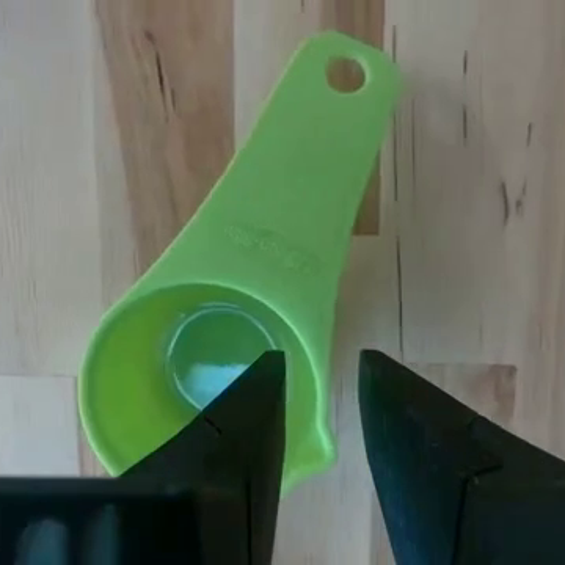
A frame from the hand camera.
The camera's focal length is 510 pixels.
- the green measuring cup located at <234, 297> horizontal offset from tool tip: left: 0.022 m
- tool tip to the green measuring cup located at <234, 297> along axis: 0.029 m
